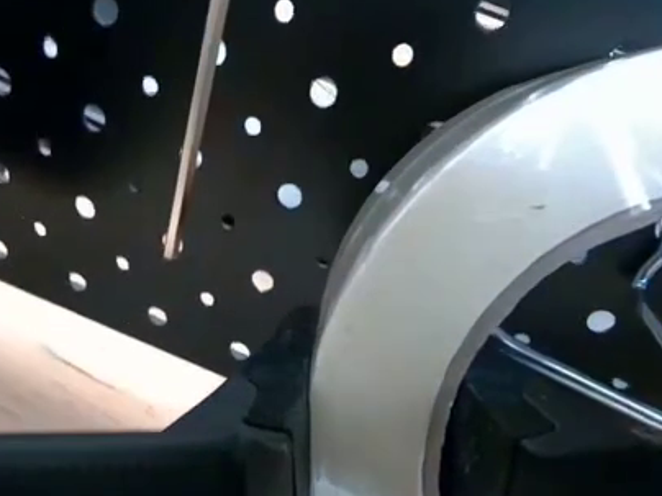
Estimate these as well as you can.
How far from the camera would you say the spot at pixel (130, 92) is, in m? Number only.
0.122
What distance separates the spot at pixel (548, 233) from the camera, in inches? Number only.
2.6
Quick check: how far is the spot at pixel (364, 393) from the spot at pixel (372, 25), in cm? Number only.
7.0
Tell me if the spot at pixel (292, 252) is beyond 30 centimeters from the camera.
No
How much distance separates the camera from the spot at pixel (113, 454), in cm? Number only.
3.5
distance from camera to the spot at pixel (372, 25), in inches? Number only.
4.0
